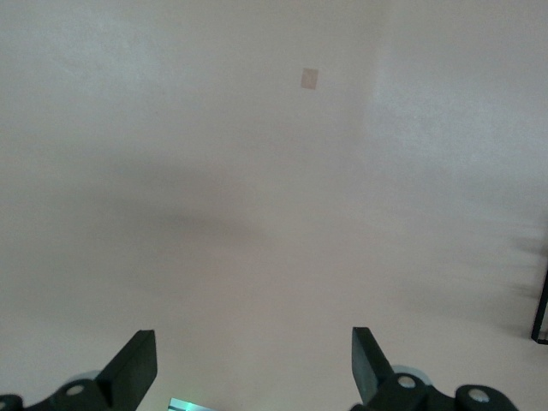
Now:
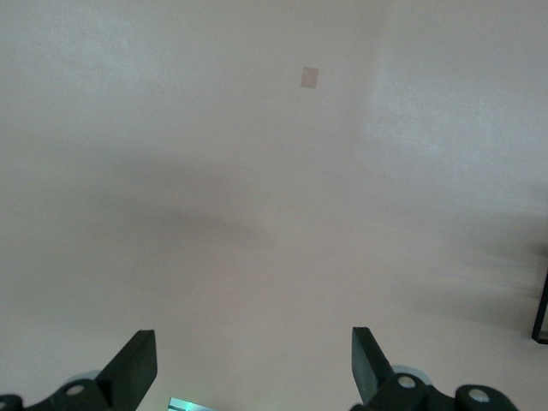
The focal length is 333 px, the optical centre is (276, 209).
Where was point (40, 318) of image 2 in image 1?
[40, 319]
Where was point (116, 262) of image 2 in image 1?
[116, 262]
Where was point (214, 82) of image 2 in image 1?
[214, 83]
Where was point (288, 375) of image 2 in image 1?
[288, 375]
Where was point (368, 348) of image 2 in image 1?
on the gripper
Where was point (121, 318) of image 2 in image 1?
[121, 318]
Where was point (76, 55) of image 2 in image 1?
[77, 56]
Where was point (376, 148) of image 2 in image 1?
[375, 149]
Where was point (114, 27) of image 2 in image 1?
[115, 28]
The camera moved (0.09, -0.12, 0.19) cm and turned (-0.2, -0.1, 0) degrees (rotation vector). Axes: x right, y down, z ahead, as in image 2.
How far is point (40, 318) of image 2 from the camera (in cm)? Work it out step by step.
Same point in image 1: (40, 319)
Lens distortion: small
With the camera's turn undone = (40, 319) rotated by (0.2, 0.1, 0) degrees = (41, 318)
Disparity in x = 41 − 40 = 1 px, too small to triangulate
Depth ≈ 63.5 cm
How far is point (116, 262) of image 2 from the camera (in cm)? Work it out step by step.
Same point in image 1: (116, 262)
Lens distortion: small
With the camera's turn undone = (116, 262) rotated by (0.2, 0.1, 0) degrees = (117, 261)
Disparity in x = 117 − 116 = 1 px, too small to triangulate
Depth ≈ 59.8 cm
